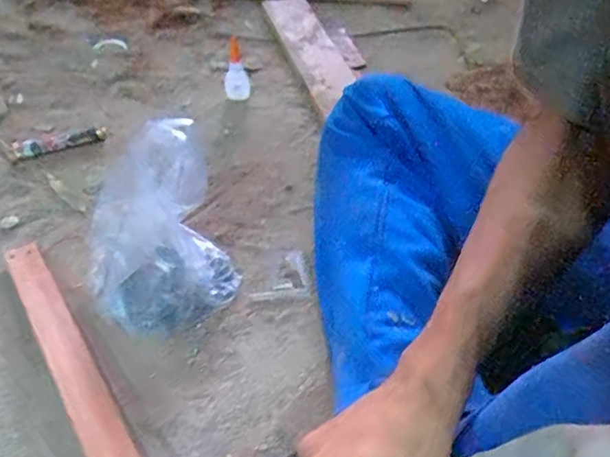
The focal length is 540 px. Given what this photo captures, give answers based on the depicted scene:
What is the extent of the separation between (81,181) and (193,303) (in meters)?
0.261

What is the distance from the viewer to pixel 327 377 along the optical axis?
1.709 ft

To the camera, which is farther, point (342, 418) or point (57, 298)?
point (57, 298)

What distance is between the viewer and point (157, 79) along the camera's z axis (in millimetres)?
846

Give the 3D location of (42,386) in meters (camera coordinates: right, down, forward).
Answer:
(-0.262, 0.158, 0.535)

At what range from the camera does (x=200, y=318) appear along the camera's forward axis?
562 mm

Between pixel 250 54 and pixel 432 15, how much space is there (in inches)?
13.92

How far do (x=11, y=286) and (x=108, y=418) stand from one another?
198 mm

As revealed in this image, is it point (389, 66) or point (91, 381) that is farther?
point (389, 66)

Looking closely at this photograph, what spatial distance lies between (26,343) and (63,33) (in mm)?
636

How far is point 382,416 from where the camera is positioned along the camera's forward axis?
320mm

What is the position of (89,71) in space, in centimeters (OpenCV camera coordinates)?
(-33.3, -24.3, 82.8)

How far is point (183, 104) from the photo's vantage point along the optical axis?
78.9cm

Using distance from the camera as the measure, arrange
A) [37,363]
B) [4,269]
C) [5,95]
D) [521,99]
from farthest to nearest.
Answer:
[5,95], [521,99], [4,269], [37,363]

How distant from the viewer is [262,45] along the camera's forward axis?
86.9 centimetres

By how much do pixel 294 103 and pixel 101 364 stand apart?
1.500ft

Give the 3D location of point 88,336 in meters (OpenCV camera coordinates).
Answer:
(-0.225, 0.112, 0.555)

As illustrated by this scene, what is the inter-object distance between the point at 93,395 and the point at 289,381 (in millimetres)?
193

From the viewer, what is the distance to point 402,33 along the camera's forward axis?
930mm

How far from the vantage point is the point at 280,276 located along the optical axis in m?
0.596

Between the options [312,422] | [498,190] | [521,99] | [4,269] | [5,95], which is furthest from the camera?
[5,95]

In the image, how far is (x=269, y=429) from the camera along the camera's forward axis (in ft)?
1.621
